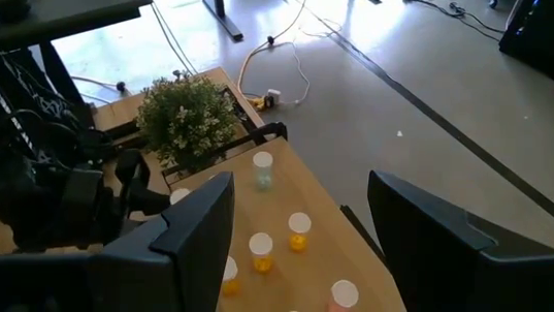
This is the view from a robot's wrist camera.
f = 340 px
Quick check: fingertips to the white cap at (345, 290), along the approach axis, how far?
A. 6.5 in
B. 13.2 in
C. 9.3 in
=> A
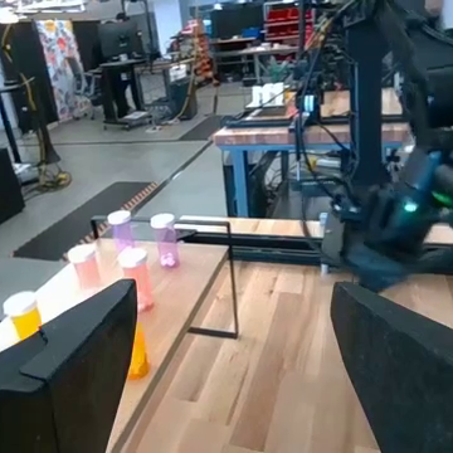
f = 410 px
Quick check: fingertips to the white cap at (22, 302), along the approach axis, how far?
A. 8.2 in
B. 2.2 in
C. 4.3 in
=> A
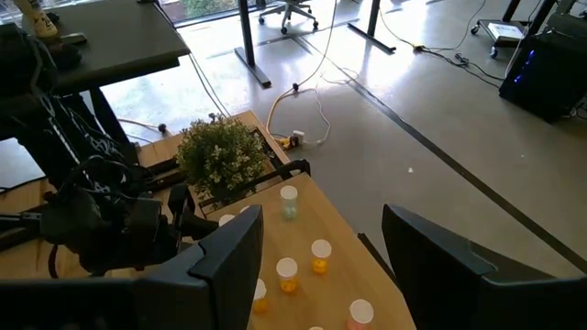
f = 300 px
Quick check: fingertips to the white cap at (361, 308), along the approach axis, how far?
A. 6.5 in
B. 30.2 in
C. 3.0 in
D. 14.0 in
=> A
